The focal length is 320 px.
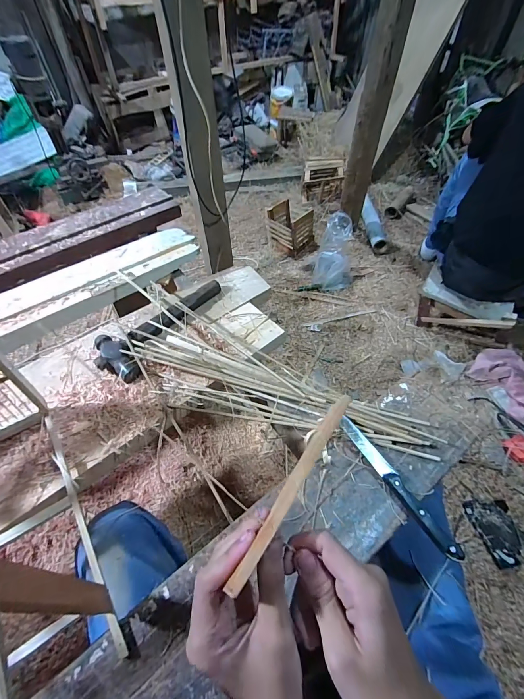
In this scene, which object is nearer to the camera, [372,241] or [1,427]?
[1,427]

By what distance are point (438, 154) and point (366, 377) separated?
72.04 inches

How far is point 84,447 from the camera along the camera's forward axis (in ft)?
1.527

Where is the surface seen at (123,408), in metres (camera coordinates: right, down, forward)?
(-0.220, 0.093, 0.497)

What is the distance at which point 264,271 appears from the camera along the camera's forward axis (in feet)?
5.122

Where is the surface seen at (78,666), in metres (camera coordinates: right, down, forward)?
(-0.183, 0.315, 0.314)

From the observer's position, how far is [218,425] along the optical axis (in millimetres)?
998

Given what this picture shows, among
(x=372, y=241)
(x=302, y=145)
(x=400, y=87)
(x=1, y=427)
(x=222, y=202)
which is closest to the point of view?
(x=1, y=427)

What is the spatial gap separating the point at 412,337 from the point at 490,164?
633 mm

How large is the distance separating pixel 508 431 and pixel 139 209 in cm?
131.0

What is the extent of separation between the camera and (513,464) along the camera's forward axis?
969mm

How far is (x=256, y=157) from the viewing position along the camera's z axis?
2.336 metres

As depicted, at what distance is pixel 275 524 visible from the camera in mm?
227

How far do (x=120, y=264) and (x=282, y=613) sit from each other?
0.725 metres

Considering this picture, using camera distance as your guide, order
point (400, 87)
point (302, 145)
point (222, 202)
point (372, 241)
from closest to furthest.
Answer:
point (222, 202) → point (372, 241) → point (400, 87) → point (302, 145)

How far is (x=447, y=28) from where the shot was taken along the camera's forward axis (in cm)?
177.0

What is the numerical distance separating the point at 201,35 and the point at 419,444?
108.4cm

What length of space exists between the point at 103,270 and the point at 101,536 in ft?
1.777

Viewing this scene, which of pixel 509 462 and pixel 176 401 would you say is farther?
pixel 509 462

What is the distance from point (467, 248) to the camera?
1.211 meters

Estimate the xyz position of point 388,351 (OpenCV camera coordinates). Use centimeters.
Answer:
(50.1, 0.8, 125.7)

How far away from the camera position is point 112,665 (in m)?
0.312

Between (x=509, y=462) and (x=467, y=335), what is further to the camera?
(x=467, y=335)
